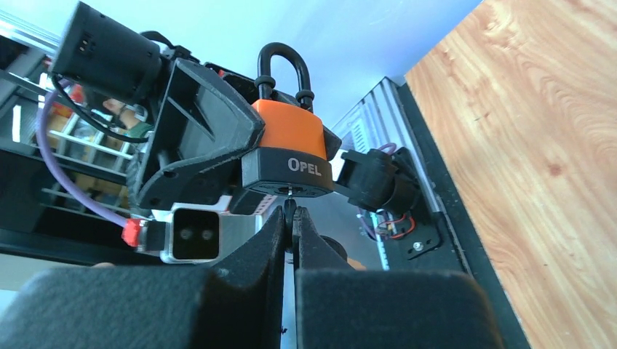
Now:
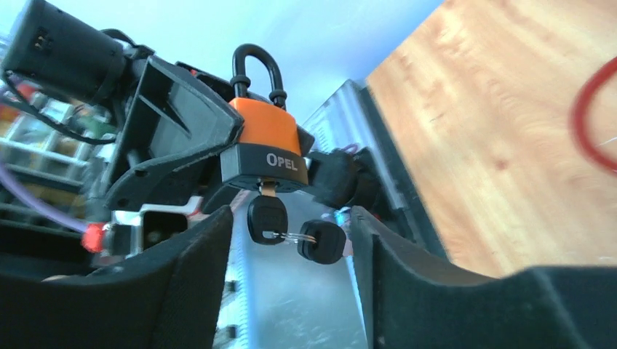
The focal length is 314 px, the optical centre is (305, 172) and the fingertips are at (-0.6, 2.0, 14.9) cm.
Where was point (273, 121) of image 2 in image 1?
[297, 123]
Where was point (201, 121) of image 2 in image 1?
[224, 124]
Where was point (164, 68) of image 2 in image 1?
[190, 71]
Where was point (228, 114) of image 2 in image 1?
[249, 117]
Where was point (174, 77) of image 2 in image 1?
[200, 79]
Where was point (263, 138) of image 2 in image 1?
[285, 142]
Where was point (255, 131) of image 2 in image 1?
[276, 134]
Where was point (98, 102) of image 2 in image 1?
[137, 102]
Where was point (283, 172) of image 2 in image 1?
[305, 178]
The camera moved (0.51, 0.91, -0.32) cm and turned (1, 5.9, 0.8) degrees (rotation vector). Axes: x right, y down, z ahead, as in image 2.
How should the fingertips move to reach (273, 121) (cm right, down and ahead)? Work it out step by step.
Match in image 1: (297, 123)
Lens distortion: small
Corrected for the turn = (297, 123) rotated by (-1, -5.9, -0.8) degrees = (264, 129)
Parallax in x = 264 - 273 = -9 px, too small to triangulate
Depth by eye ≈ 15.7 cm
Right of the camera = (x - centre x) * depth / focal length = (273 - 305) * 15.7 / 314 = -1.6 cm
Down from the camera = (y - centre y) * depth / focal length = (121 - 172) * 15.7 / 314 = -2.5 cm
From the fingertips = (right, down, depth) - fingertips = (-1.6, -2.5, 15.7) - (-0.6, 2.0, 14.9) = (-1.0, -4.5, 0.8) cm
Between the fingers? no
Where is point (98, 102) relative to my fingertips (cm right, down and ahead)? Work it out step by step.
Match in image 1: (137, 102)
Lens distortion: small
Corrected for the turn = (137, 102) rotated by (-1, -5.9, -0.8) degrees = (93, 106)
Parallax in x = 93 - 98 = -5 px, too small to triangulate
Depth by eye ≈ 24.0 cm
Right of the camera ≈ -16.0 cm
Down from the camera ≈ -5.4 cm
From the fingertips = (right, down, depth) - fingertips = (-16.0, -5.4, 24.0) - (-0.6, 2.0, 14.9) = (-15.4, -7.4, 9.1) cm
Between the fingers? no
